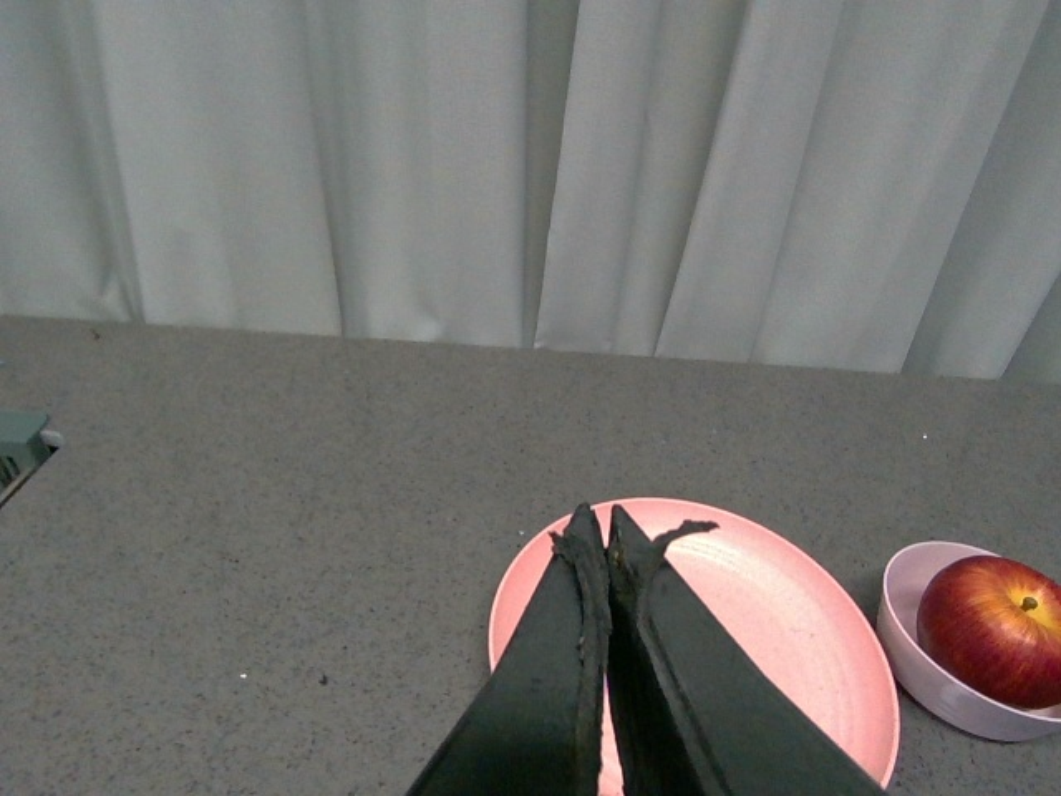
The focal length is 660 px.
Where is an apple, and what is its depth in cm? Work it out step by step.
Pixel: (988, 612)
Opposite edges: (988, 556), (988, 695)
Size in the image = 695 - 556 = 139 px
True size ≈ 7.6 cm
Distance from the camera = focal length × true size / size in the image = 660 × 7.6 / 139 = 36.1 cm
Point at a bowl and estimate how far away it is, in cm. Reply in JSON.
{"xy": [912, 567], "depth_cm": 43.3}
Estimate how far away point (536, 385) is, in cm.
63.6
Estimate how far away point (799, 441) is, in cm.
59.3
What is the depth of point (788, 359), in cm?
70.2
